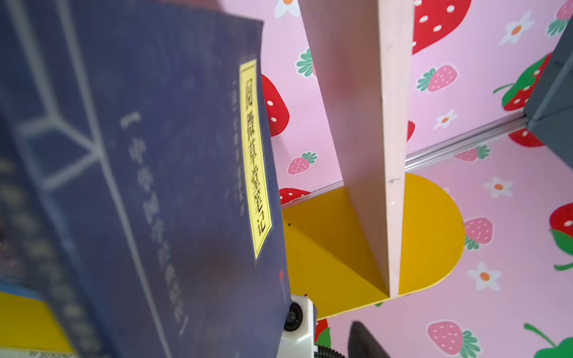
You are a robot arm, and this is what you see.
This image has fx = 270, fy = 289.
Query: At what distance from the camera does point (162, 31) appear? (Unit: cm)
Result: 5.5 cm
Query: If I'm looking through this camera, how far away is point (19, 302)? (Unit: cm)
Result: 27.0 cm
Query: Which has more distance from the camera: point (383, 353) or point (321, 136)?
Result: point (321, 136)
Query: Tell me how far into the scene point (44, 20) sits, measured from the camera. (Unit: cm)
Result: 3.2 cm
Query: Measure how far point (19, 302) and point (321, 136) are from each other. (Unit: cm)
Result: 60.9 cm
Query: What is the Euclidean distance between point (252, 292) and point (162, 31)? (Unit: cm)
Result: 10.8 cm
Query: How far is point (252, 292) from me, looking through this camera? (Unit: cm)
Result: 12.6 cm
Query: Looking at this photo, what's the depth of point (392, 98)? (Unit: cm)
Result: 12.0 cm
